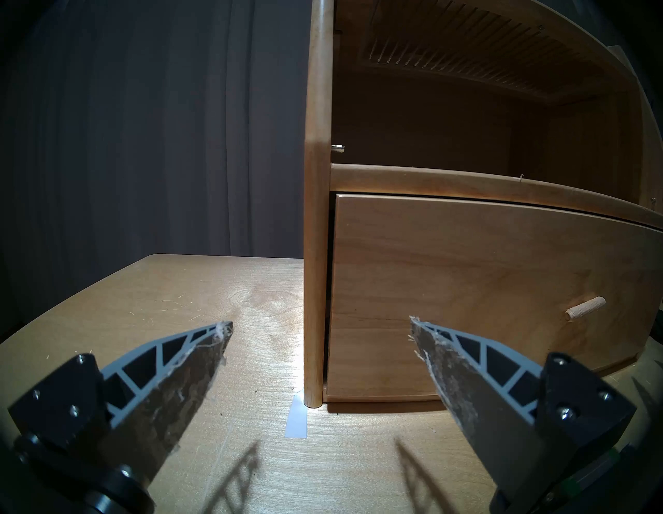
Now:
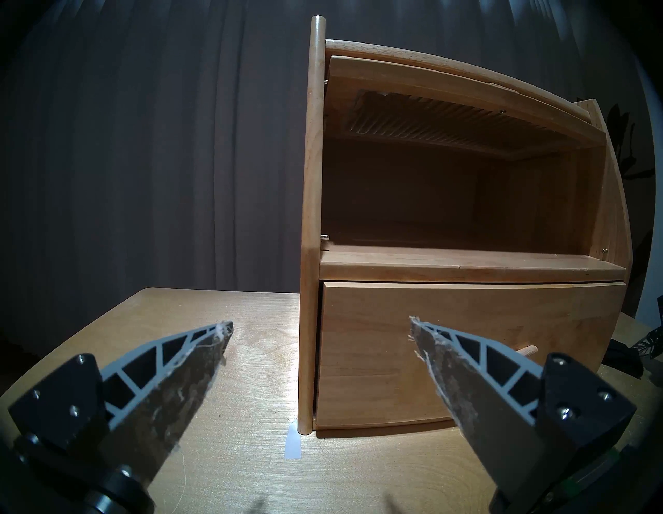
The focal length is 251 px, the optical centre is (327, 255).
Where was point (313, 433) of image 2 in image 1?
[323, 407]
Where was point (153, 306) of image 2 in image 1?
[157, 270]
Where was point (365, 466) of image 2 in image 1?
[390, 451]
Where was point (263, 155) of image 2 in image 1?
[276, 120]
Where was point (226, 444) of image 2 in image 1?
[214, 416]
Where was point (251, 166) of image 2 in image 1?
[264, 132]
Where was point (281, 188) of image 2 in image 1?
[296, 155]
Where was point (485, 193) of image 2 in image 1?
[521, 147]
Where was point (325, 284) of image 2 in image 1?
[339, 197]
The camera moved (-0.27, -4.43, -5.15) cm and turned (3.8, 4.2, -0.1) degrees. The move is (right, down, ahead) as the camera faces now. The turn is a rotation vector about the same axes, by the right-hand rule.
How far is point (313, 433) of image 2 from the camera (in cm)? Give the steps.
Same point in image 1: (323, 407)
Lens distortion: too large to triangulate
Depth ≈ 22.7 cm
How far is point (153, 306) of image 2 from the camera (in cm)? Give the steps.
Same point in image 1: (157, 270)
Lens distortion: too large to triangulate
Depth ≈ 46.1 cm
